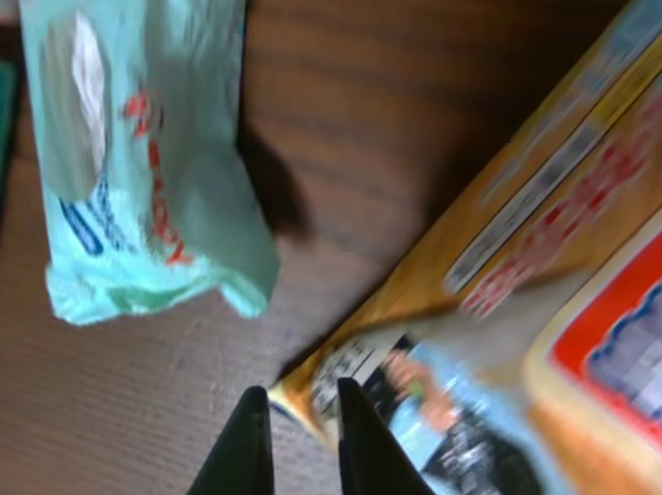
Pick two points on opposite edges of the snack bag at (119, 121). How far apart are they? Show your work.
Actual size ≈ 5.2 cm
Endpoints: (34, 126), (235, 115)
Size in pixels = √((235 − 34)² + (126 − 115)²) = 201 px
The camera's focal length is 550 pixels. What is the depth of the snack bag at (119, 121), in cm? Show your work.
Distance = focal length × actual size ÷ size in pixels = 550 × 5.2 ÷ 201 = 14.2 cm
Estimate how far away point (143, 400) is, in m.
0.187
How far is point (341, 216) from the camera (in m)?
0.160
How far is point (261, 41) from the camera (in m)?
0.159
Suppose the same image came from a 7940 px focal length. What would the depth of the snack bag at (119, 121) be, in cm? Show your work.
Distance = focal length × actual size ÷ size in pixels = 7940 × 5.2 ÷ 201 = 205.4 cm
